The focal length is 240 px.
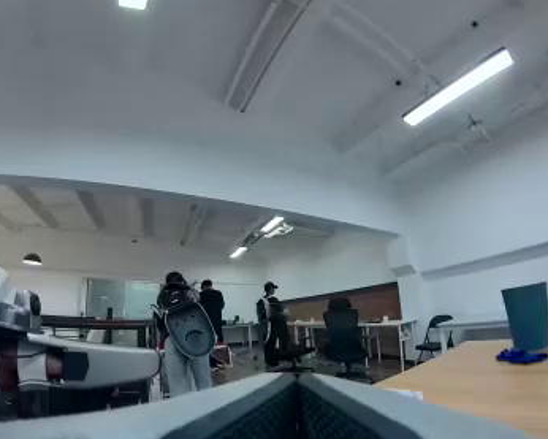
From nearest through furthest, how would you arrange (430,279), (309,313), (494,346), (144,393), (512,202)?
(494,346) → (144,393) → (512,202) → (430,279) → (309,313)

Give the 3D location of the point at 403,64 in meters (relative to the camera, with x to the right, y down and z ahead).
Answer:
(1.362, -1.770, 2.215)

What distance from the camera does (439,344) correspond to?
2478 mm

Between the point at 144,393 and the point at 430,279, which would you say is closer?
the point at 144,393

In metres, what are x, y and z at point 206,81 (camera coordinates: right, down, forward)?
(-0.797, -1.609, 2.617)

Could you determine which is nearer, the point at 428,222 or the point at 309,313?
the point at 428,222

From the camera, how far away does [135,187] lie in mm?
2030

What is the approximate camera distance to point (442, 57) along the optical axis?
6.585 feet

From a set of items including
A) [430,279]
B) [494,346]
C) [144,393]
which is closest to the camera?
[494,346]

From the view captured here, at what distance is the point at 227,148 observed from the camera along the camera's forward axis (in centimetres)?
261.2

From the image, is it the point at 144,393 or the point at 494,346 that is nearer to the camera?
the point at 494,346

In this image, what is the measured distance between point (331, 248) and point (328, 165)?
2691 mm

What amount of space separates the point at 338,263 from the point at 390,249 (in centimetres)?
167.9

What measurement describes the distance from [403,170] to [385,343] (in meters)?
3.115

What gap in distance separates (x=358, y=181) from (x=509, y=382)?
3.292 m

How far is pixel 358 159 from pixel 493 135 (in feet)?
6.716

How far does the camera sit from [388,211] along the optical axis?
356.9cm

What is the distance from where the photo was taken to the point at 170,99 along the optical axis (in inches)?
98.13

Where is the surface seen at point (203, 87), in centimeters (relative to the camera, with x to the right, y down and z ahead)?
(-85.1, -157.1, 269.2)

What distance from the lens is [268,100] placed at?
276.0 centimetres

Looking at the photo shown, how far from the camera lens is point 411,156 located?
334.1cm

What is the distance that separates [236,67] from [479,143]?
10.965 feet

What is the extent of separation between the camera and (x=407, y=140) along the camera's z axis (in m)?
3.205
